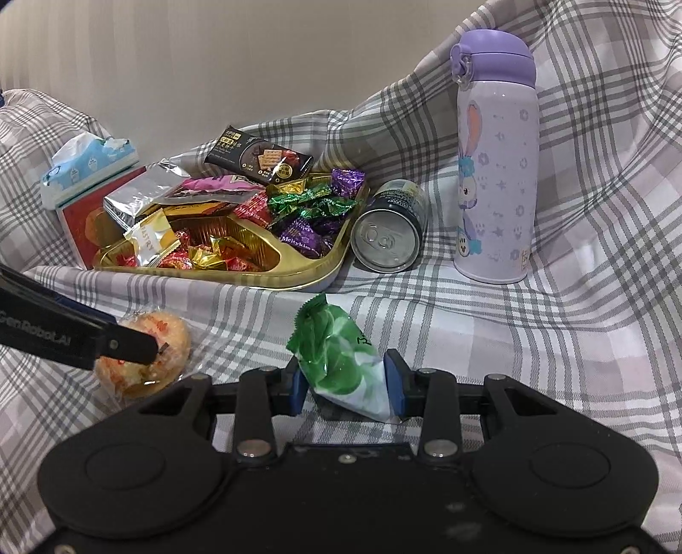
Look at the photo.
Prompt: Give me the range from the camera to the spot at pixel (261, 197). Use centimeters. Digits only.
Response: 28.0

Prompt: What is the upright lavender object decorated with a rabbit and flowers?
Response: A drink bottle

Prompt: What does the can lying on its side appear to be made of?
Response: The can appears to be made of metal.

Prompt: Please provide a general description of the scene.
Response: A black gripper is positioned around a wrapped item on a surface draped with checked fabric. Behind it are a gold tray of assorted wrapped sweets, a can lying on its side and an upright lavender bottle. Part of another black device is visible at the left, near a round item in clear wrapping.

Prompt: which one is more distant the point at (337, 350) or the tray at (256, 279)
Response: tray

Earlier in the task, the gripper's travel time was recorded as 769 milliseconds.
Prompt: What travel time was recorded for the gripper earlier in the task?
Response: 769 milliseconds

